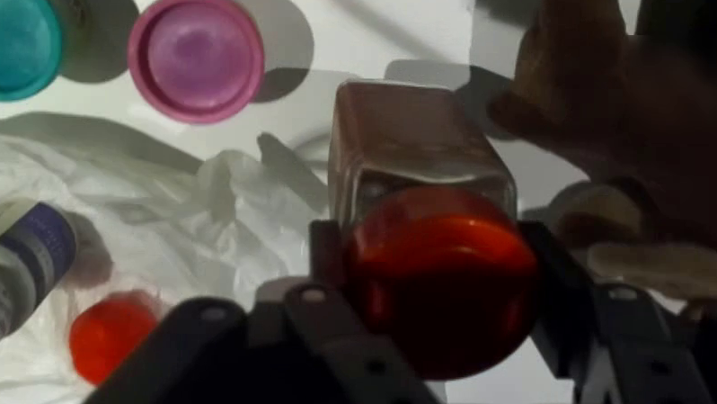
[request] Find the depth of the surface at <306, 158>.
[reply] 31.5 cm
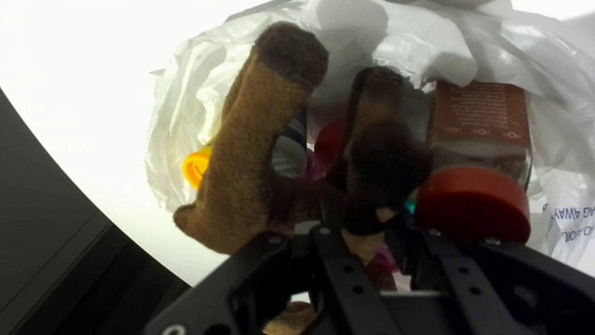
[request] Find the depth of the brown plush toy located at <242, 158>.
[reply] 13.2 cm
